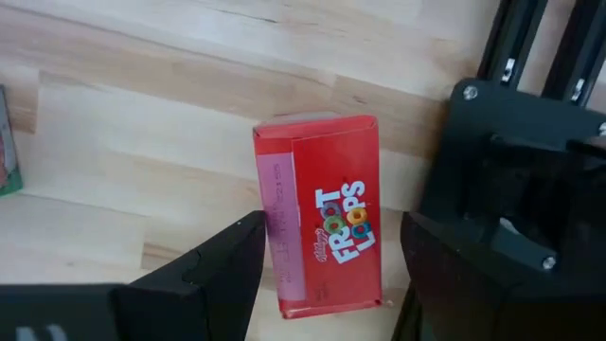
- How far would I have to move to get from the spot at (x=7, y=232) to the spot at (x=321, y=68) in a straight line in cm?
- ~25.1 cm
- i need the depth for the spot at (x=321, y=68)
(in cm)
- ~20.8 cm
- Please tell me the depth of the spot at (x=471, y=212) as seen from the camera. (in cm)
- ~21.0 cm
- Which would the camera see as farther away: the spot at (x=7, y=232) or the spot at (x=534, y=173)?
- the spot at (x=7, y=232)
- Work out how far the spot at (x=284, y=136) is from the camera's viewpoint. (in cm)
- ~9.1 cm
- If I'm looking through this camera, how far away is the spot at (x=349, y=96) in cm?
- ~21.2 cm
